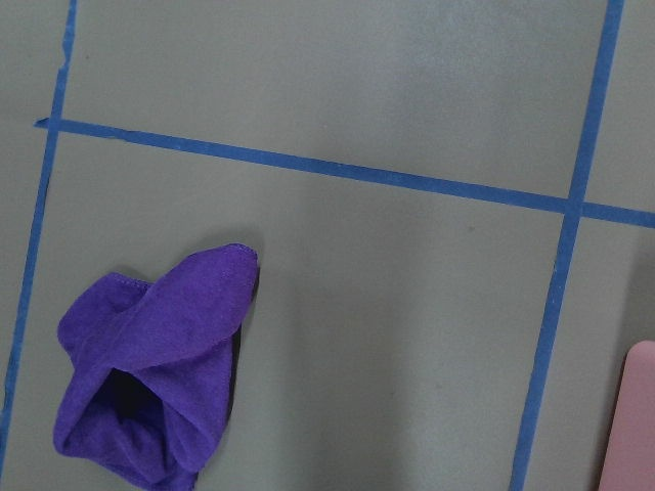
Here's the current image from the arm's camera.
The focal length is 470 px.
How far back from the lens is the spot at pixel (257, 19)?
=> ~0.352 metres
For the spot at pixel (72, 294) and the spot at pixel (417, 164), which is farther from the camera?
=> The spot at pixel (72, 294)
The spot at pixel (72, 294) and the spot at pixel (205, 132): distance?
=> ~0.171 metres
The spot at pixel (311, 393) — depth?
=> ~0.347 metres
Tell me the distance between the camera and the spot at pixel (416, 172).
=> ~0.331 metres
